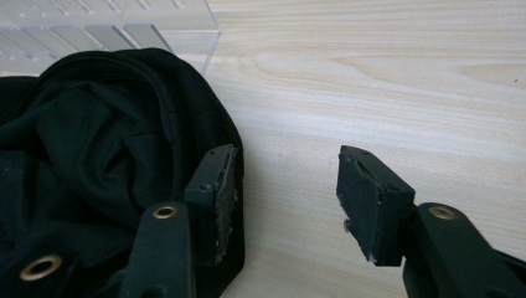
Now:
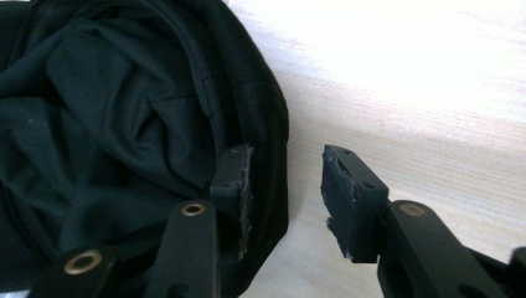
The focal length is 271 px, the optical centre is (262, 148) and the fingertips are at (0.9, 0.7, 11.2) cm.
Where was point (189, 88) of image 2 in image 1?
[157, 126]
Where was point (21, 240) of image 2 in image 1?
out of view
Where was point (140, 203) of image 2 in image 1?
[96, 237]
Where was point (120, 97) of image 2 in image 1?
[97, 138]
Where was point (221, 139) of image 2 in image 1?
[179, 160]
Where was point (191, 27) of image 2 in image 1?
[164, 81]
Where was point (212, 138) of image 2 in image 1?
[172, 160]
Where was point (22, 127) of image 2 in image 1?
out of view
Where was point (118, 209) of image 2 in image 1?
[73, 242]
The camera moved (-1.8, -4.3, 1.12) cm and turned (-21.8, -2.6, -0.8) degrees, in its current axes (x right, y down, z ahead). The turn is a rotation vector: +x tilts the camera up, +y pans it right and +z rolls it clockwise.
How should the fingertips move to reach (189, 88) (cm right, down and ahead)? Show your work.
In image 1: (157, 126)
Lens distortion: small
Corrected for the turn = (157, 126) rotated by (21.8, 2.6, 0.8) degrees = (161, 13)
Shift in y = 13 - 88 = -75 px
Pixels from centre = 13 - 148 = -135 px
Depth = (focal length * move down - pixels from centre * move ahead) / shift = (271 * (-4.3) - (-135) * 1.12) / (-75) = (-1165.3 - (-151.2)) / (-75) = -1014.1 / (-75) = 13.5 cm
Right of the camera = (x - centre x) * depth / focal length = (189 - 262) * 13.5 / 271 = -3.6 cm
Down from the camera = (y - centre y) * depth / focal length = (88 - 148) * 13.5 / 271 = -3.0 cm
From the fingertips = (right, down, depth) - fingertips = (-3.6, -3.0, 13.5) - (0.9, 0.7, 11.2) = (-4.5, -3.7, 2.3) cm
Would the fingertips close on that exact spot? no
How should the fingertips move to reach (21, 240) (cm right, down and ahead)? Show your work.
In image 1: out of view, so can't triangulate
Estimated depth: about 17.9 cm
Right of the camera: about -16.1 cm
Down from the camera: about 6.1 cm
From the fingertips = (right, down, depth) - fingertips = (-16.1, 6.1, 17.9) - (0.9, 0.7, 11.2) = (-17.0, 5.4, 6.7) cm
Would the fingertips close on that exact spot? no
